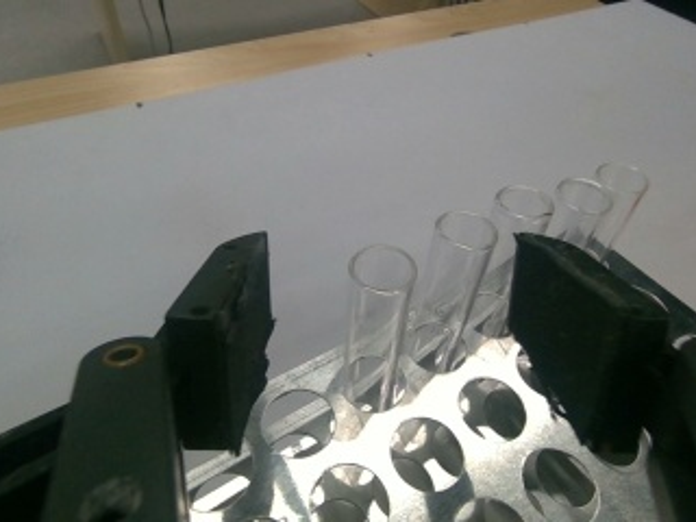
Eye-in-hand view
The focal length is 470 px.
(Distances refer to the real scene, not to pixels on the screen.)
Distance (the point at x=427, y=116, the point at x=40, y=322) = 0.285 m
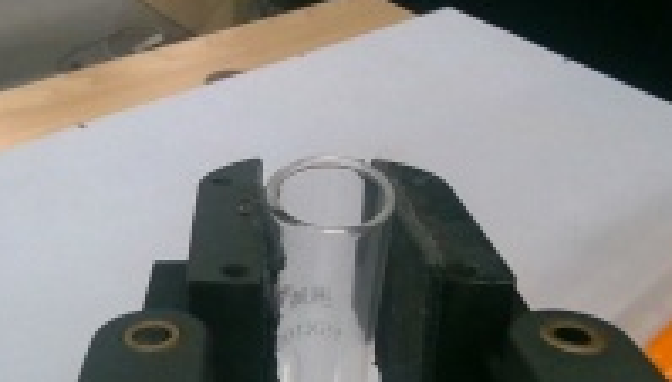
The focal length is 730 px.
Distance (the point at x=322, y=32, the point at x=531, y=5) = 0.816 m
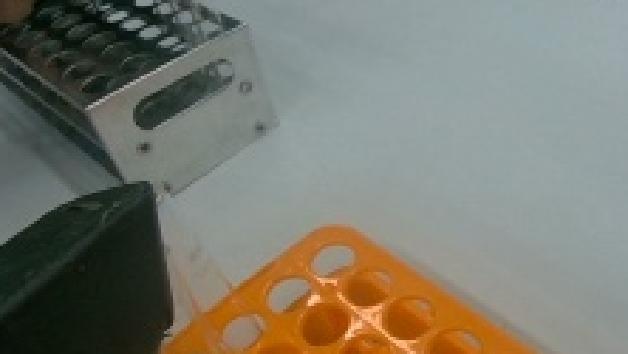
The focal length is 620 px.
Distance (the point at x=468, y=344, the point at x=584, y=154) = 0.169 m
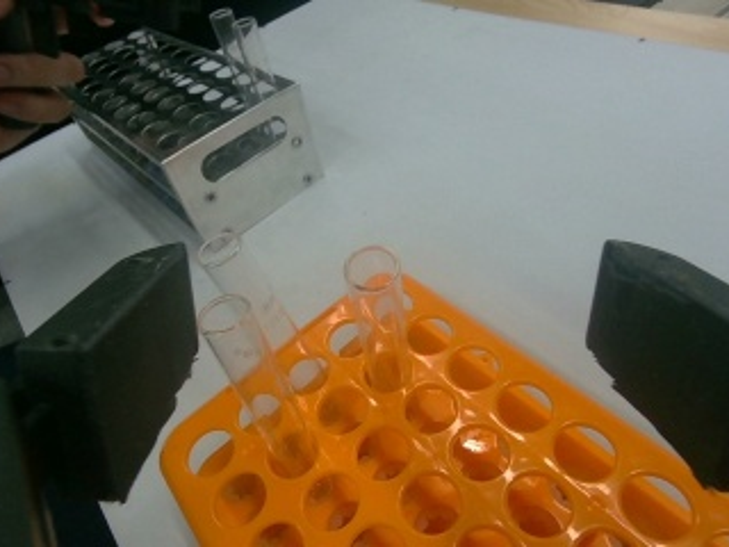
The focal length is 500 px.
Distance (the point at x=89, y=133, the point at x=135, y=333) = 0.418 m
